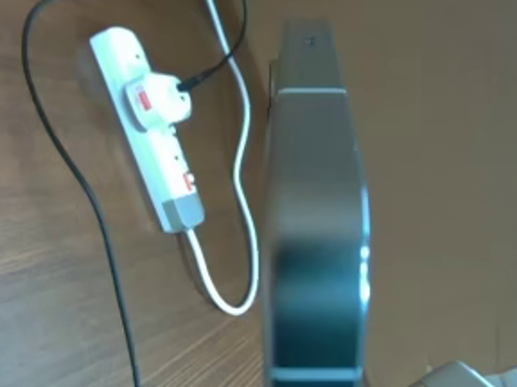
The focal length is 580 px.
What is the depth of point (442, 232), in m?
0.930
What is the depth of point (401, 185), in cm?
93.1
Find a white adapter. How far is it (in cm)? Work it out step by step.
Location: (153, 106)
Endpoints: (123, 29), (198, 223)
Apparent size = sqrt((198 - 123)^2 + (223 - 29)^2) = 208 px
Actual size: about 20.1 cm
Depth = focal length * actual size / apparent size = 580 * 20.1 / 208 = 56.0 cm
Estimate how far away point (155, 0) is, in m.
0.696
